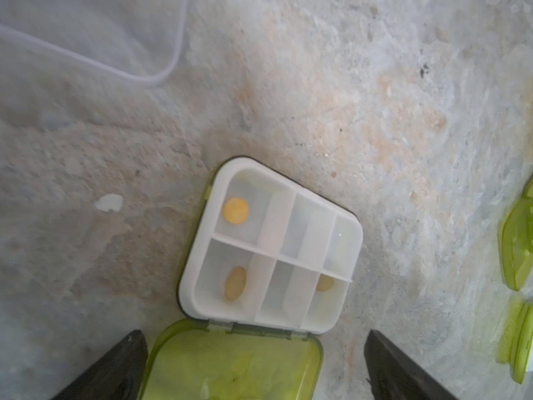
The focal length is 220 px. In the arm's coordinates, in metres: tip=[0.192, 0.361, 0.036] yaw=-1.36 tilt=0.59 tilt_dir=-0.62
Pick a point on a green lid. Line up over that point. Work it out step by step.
Green lid: pixel (232, 364)
Where the gripper would land: (236, 318)
Error right in the picture ≈ 0.000 m
Error up in the picture ≈ -0.027 m
Picture right, in the arm's axes = (cos(yaw), sin(yaw)) = (cos(-1.36), sin(-1.36)) = (0.209, -0.978)
Picture up, in the arm's axes = (-sin(yaw), cos(yaw)) = (0.978, 0.209)
Move = error right × picture right + error up × picture up = 0.000 × (0.209, -0.978) + (-0.027) × (0.978, 0.209) = (-0.026, -0.006) m
Goal = tip + move = (0.192, 0.361) + (-0.026, -0.006) = (0.166, 0.355) m
Length of the move = √((-0.026)² + (-0.006)²) = 0.027 m
Lined up to begin with (within 0.02 m)? 0.027 ≥ 0.02, so no
